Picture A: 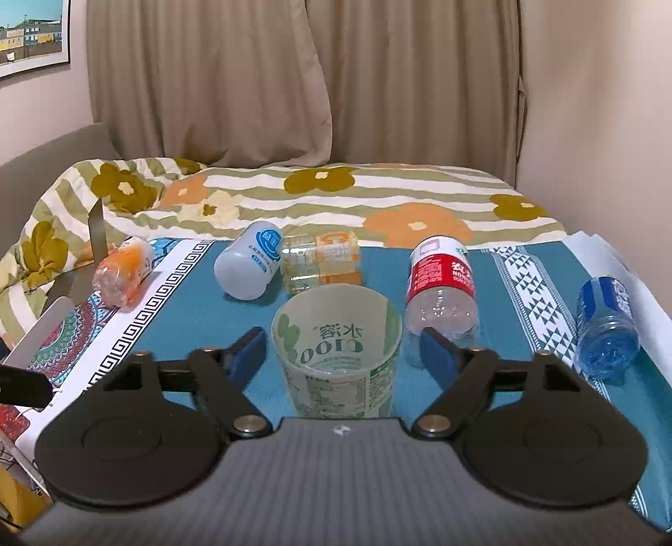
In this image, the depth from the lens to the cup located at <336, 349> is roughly sixteen centimetres.
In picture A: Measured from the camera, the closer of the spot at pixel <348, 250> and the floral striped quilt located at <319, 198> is the spot at pixel <348, 250>.
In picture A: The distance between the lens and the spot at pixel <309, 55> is one hundred seven centimetres.
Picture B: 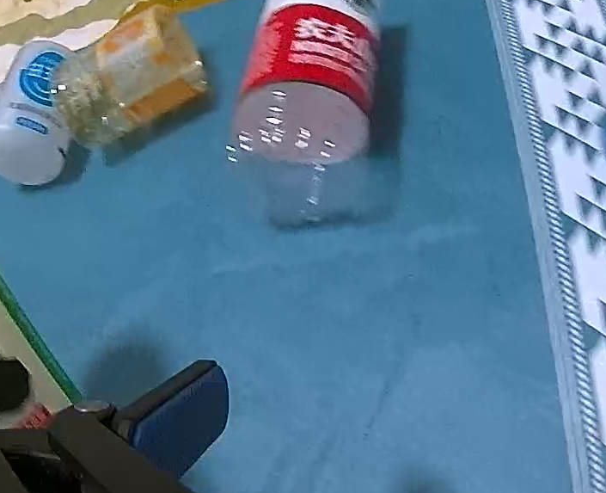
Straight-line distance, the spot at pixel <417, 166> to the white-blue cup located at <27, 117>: twenty-three centimetres.
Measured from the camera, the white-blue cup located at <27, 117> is thirty-five centimetres away.
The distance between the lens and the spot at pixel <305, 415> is twenty-six centimetres.
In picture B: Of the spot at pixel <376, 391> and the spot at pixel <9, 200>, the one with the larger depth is the spot at pixel <9, 200>.
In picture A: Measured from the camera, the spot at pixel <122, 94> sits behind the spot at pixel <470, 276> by ninety-two centimetres.
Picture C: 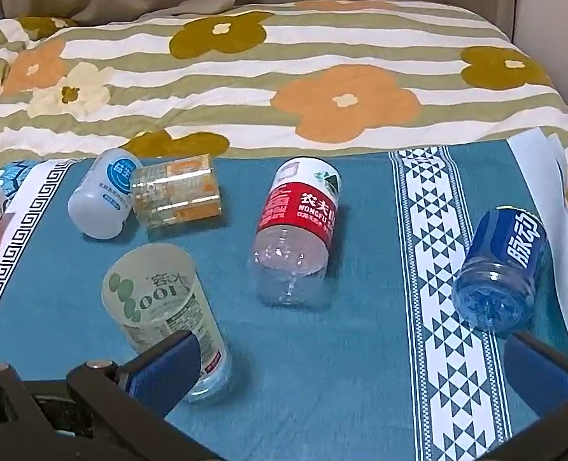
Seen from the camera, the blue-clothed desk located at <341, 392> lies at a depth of thirty-three centimetres.
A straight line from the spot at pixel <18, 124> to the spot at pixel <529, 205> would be one hundred six centimetres long.
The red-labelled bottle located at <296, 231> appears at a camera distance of thirty-six centimetres.
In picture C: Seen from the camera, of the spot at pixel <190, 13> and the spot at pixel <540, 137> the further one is the spot at pixel <190, 13>.
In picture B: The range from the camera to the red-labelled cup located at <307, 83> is twenty-six centimetres.
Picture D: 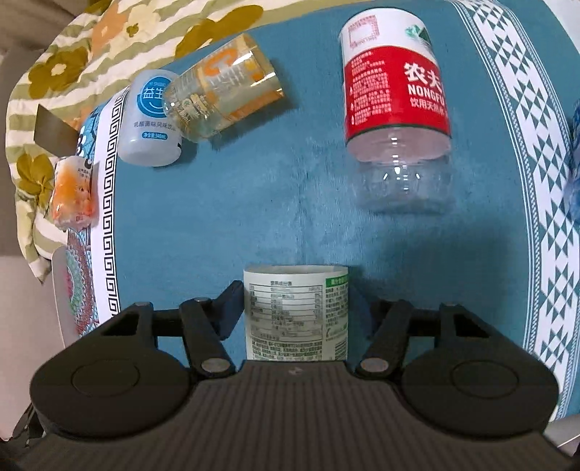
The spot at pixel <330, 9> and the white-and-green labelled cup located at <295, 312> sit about twenty-six centimetres from each other.
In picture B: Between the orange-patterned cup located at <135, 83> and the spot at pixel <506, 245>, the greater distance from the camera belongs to the orange-patterned cup located at <135, 83>.
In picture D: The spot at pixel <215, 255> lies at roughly twenty-one centimetres from the camera.
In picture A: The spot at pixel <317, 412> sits twelve centimetres from the camera.
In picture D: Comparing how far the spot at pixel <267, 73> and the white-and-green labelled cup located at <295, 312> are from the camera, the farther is the spot at pixel <267, 73>.
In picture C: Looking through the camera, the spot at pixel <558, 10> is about one hundred two centimetres away.
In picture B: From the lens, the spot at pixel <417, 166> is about twenty-nine centimetres away.
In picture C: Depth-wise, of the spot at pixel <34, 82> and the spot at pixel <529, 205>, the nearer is the spot at pixel <529, 205>.
